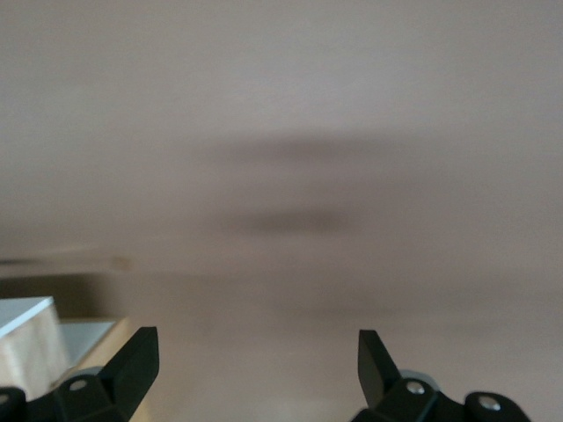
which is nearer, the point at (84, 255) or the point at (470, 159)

The point at (470, 159).

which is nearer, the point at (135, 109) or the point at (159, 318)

The point at (135, 109).

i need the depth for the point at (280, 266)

0.500 meters.

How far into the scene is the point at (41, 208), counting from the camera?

0.502 meters.

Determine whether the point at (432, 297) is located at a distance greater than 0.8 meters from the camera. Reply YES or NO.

NO.

